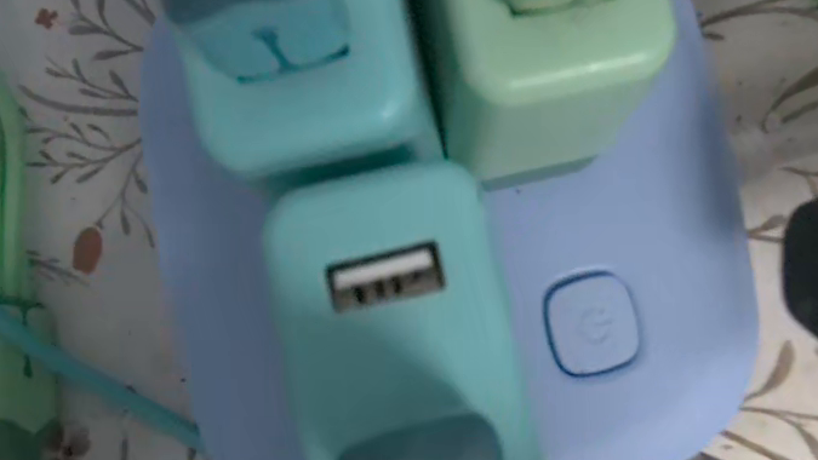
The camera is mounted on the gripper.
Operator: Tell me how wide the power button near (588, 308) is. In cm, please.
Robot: I'd say 1.5 cm.
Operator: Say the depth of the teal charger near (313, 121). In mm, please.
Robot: Estimated at 89 mm.
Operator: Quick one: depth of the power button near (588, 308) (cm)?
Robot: Estimated at 13.6 cm.
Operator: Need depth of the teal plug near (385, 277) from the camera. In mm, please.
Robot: About 90 mm.
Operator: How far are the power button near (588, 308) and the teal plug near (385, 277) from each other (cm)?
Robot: About 5.5 cm apart.
